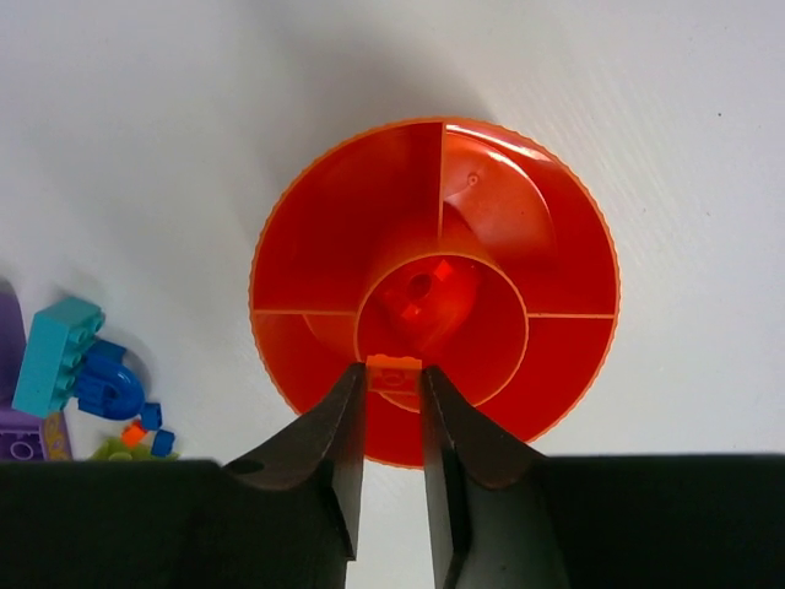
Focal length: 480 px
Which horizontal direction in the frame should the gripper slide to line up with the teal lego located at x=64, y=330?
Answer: Left
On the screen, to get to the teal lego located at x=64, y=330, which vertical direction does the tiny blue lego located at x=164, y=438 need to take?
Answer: Up
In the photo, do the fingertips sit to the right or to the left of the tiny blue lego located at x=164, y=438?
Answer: Right
